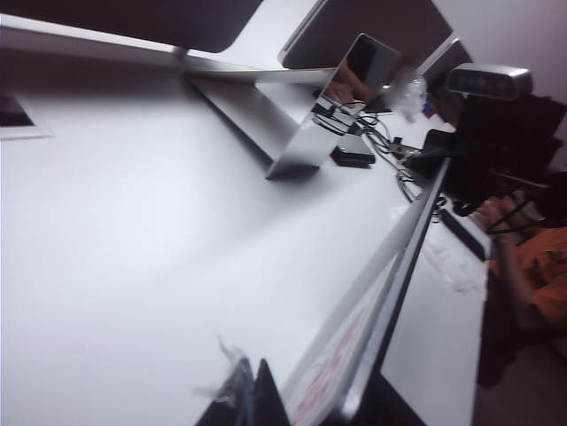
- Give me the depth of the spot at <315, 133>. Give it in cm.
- The camera is 59.3 centimetres from the spot at <315, 133>.
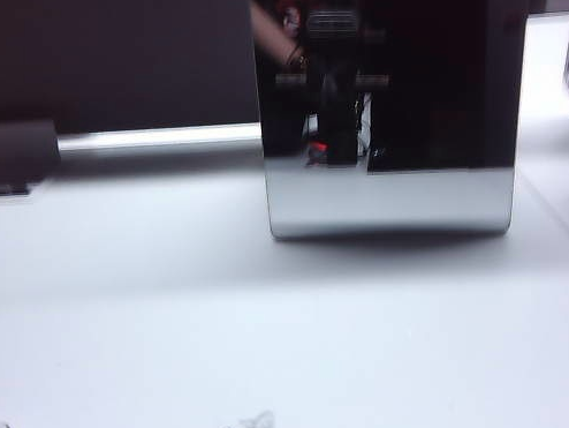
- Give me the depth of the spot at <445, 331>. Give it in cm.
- The camera is 33.3 centimetres from the spot at <445, 331>.
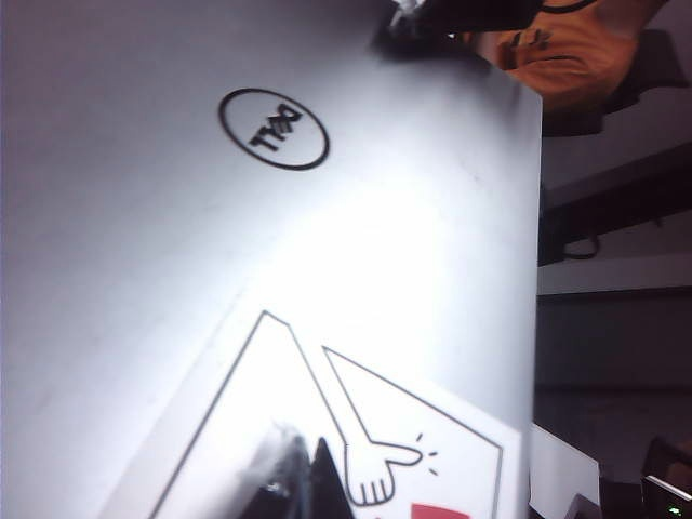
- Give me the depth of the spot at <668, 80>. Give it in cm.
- The camera is 103.0 centimetres from the spot at <668, 80>.
